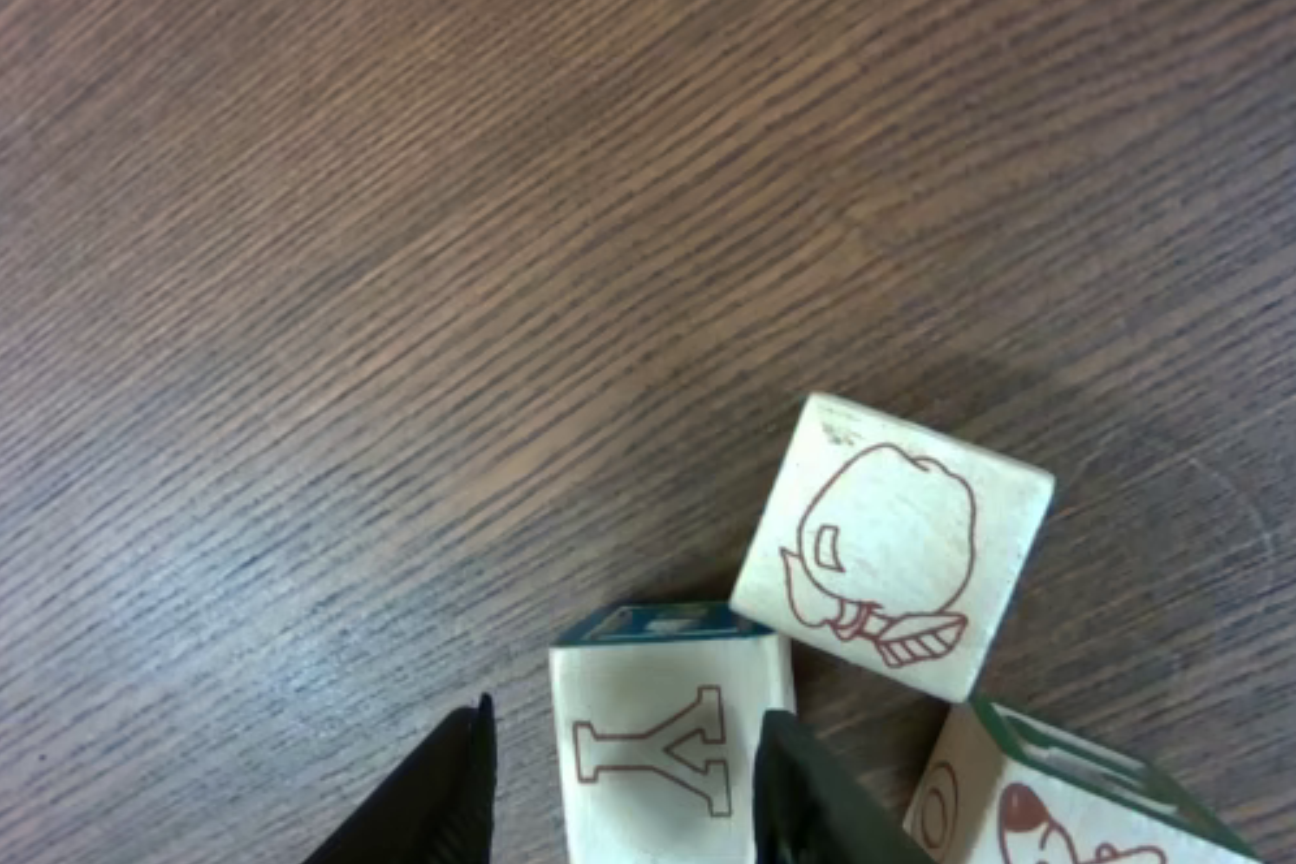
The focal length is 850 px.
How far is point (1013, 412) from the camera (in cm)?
12.5
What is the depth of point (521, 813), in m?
0.142
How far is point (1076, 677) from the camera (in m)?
0.124
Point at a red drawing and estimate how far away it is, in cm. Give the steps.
Location: (675, 750)
Endpoints: (575, 764), (725, 751)
Size in the image = sqrt((725 - 575)^2 + (764 - 751)^2) = 151 px
Physical size ≈ 1.9 cm
Distance = focal length * physical size / size in the image = 850 * 1.9 / 151 = 10.7 cm
